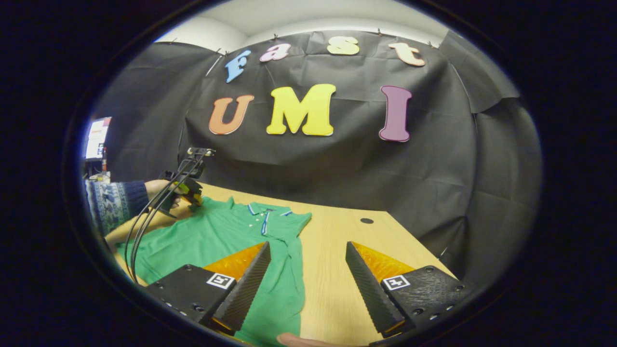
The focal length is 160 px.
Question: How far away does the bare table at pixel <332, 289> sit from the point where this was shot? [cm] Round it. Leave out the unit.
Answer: 21

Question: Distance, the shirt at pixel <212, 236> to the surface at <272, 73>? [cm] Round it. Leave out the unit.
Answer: 101

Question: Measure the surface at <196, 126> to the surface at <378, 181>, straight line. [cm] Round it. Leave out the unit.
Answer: 120

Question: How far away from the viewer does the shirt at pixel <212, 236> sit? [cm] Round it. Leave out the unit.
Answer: 33

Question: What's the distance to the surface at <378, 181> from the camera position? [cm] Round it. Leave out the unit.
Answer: 68

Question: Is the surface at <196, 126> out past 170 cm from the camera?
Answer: No

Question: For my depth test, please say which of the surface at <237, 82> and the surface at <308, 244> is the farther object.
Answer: surface at <237, 82>

